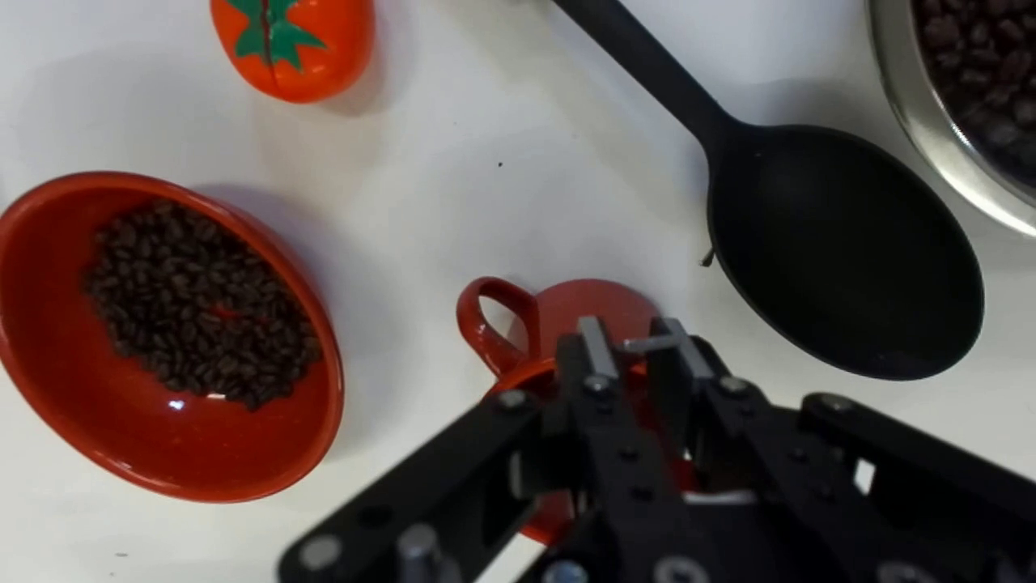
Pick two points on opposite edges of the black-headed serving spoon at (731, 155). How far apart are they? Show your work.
True size ≈ 17.8 cm
Edges: (583, 29), (966, 354)
Size in pixels = √((966 − 583)² + (354 − 29)²) = 502 px
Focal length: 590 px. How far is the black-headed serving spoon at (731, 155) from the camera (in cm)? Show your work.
Distance from the camera = focal length × true size ÷ size in pixels = 590 × 17.8 ÷ 502 = 20.9 cm
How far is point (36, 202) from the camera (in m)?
0.227
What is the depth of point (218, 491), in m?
0.285
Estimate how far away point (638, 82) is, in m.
0.212
